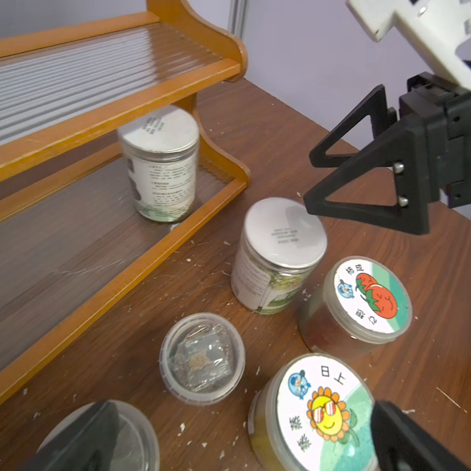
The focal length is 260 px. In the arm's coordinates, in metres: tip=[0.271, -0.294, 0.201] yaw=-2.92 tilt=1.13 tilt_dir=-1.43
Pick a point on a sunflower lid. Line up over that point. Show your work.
Sunflower lid: at (325, 401)
Going straight down, the gripper lands at: (205, 444)
Gap right in the image ≈ 0.080 m
Gap up in the image ≈ 0.021 m
Image right, in the arm's axes = (cos(yaw), sin(yaw)) = (cos(-2.92), sin(-2.92)) = (-0.976, -0.220)
Image up, in the arm's axes = (-sin(yaw), cos(yaw)) = (0.220, -0.976)
Move = gap right × image right + gap up × image up = 0.080 × (-0.976, -0.220) + 0.021 × (0.220, -0.976) = (-0.073, -0.038) m
Target = tip + move = (0.271, -0.294) + (-0.073, -0.038) = (0.198, -0.332) m
Length of the move = √((-0.073)² + (-0.038)²) = 0.082 m
Lined up to begin with (within 0.02 m)? 0.082 ≥ 0.02, so no
